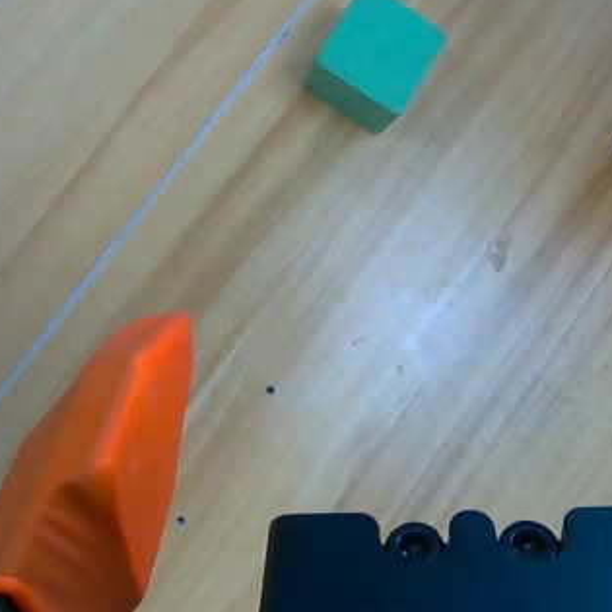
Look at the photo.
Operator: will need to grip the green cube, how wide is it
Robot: 39 millimeters.
